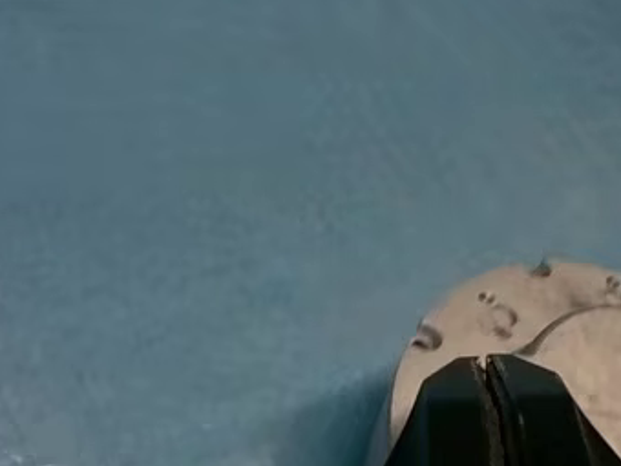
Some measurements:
Input: What's the camera depth reading for the surface at (393, 4)? In centimeters, please. A rough figure will do. Write numbers in words.
Output: twenty-six centimetres
Input: Could you work out the distance between the surface at (532, 183) and the surface at (477, 39)? In centimeters, please. A rough figure will do. Write numbers in words.
Output: seven centimetres
Input: Camera-wise, the surface at (399, 373) or the surface at (576, 187), which is closer?
Output: the surface at (399, 373)
Input: Compare the depth of the surface at (452, 112) and the surface at (6, 203). Which is farther?
Output: the surface at (452, 112)
Input: Estimate how far from the lens the surface at (477, 39) is. In centimeters, please. A rough figure will do. Write numbers in words.
Output: twenty-seven centimetres
Input: Range to the surface at (532, 183)? In centimeters, please. A rough figure will do. Write numbers in words.
Output: twenty-three centimetres
